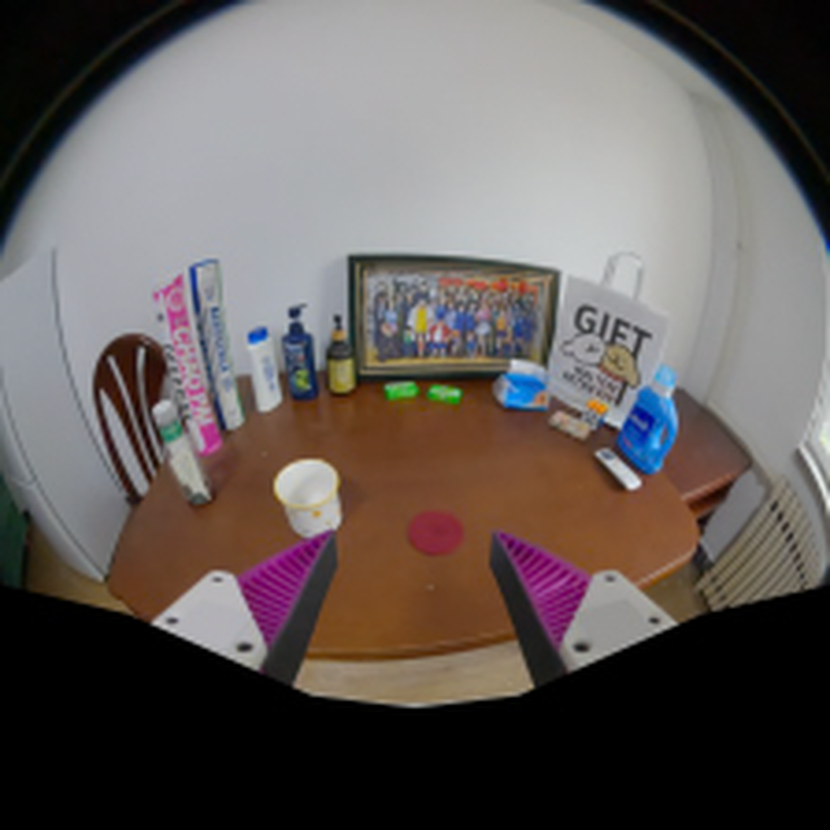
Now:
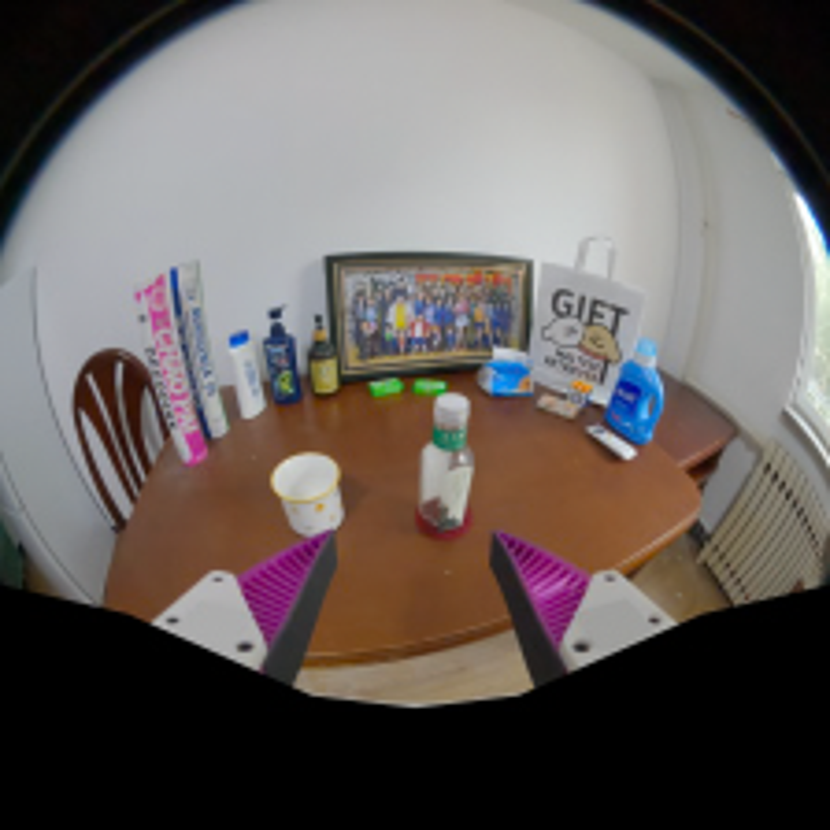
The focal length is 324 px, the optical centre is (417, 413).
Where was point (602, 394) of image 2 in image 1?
[617, 416]
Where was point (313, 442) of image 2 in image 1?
[324, 442]
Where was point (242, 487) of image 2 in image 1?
[251, 481]
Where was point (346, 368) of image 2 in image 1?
[364, 368]
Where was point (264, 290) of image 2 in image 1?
[286, 285]
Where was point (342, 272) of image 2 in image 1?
[365, 272]
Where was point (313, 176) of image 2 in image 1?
[338, 173]
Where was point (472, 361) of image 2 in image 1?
[491, 368]
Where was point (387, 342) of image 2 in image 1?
[406, 345]
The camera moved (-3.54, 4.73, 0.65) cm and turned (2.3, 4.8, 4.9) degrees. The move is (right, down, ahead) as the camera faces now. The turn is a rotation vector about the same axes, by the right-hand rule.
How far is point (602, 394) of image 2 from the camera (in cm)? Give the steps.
Same point in image 1: (617, 416)
Lens distortion: too large to triangulate
Depth by eye ~ 78.1 cm
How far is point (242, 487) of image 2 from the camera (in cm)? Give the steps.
Same point in image 1: (251, 481)
Lens distortion: too large to triangulate
Depth by eye ~ 50.9 cm
